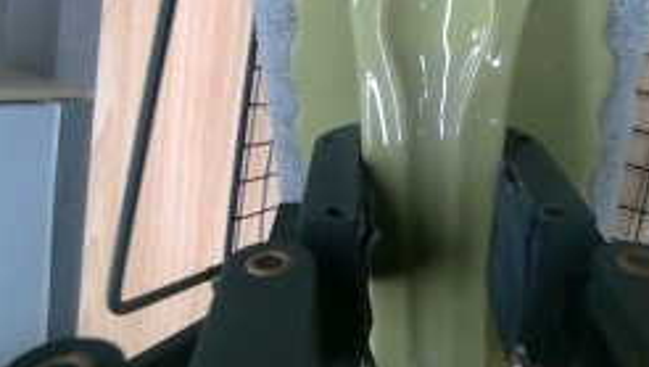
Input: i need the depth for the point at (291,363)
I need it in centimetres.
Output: It's roughly 5.8 cm from the lens.
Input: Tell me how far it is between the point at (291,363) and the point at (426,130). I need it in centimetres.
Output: Roughly 4.5 cm in a straight line.
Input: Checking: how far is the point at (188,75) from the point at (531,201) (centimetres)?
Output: The distance is about 26.6 cm.
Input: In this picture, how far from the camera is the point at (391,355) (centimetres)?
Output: It's about 9.9 cm away.
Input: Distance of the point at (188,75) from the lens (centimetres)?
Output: It's roughly 31.7 cm from the lens.
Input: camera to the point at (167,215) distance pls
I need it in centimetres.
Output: 34.4 cm, roughly.
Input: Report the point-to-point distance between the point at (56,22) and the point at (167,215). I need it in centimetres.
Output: I'd say 128.0 cm.
